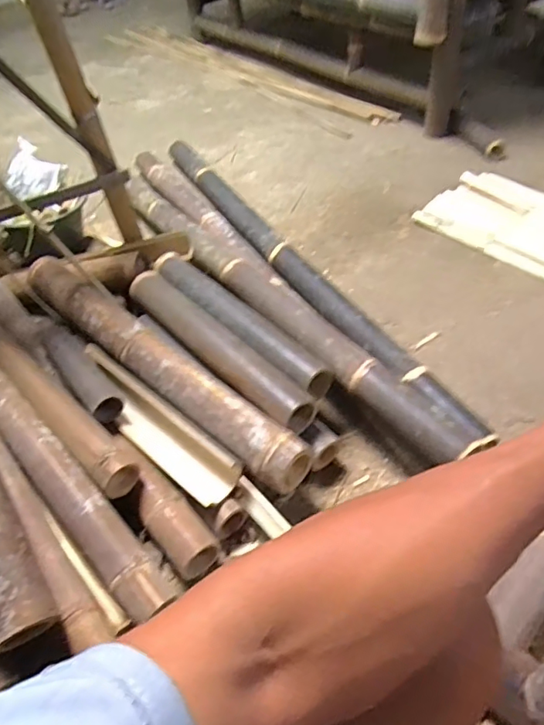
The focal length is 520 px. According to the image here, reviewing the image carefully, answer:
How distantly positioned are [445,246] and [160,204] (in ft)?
2.585

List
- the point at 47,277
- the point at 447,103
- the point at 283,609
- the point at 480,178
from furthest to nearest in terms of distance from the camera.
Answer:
the point at 447,103 > the point at 480,178 > the point at 47,277 > the point at 283,609

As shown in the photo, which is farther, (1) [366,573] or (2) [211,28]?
(2) [211,28]

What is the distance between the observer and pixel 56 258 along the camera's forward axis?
3.713 ft

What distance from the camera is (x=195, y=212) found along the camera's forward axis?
4.578ft

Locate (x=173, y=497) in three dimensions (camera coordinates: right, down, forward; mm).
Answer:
(-156, 213, 821)

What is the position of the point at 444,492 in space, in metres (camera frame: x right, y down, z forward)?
(0.092, 0.070, 0.278)

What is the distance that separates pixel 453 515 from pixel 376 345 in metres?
0.806

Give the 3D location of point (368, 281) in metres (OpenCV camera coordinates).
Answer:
(0.239, -0.199, 1.281)

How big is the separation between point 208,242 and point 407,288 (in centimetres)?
49.1

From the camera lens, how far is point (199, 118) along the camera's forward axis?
1993mm

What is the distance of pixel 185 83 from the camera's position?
2215 mm

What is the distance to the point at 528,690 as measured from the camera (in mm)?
596

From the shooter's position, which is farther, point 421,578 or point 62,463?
point 62,463

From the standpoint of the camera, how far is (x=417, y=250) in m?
1.364

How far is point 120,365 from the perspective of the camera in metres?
0.963

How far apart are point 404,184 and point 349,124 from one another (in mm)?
423

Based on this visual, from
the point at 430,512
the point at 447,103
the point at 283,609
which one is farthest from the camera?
the point at 447,103

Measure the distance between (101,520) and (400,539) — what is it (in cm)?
60.7

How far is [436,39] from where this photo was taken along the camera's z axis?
4.993ft

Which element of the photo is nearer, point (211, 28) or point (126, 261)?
point (126, 261)

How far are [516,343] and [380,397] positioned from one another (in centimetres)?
42.8

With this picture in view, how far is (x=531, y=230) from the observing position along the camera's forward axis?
133.1 cm
